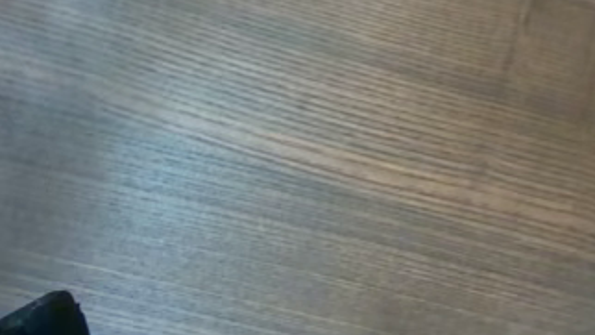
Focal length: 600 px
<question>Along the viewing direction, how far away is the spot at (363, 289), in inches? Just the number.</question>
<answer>9.3</answer>
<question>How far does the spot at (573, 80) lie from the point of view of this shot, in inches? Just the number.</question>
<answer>9.1</answer>
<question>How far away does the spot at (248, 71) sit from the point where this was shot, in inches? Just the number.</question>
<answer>9.8</answer>
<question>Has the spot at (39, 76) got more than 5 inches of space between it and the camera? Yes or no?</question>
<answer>Yes</answer>
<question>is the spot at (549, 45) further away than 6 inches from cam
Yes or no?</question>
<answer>Yes</answer>
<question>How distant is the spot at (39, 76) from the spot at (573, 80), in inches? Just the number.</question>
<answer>8.5</answer>
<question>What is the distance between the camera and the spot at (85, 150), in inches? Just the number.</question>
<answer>10.0</answer>
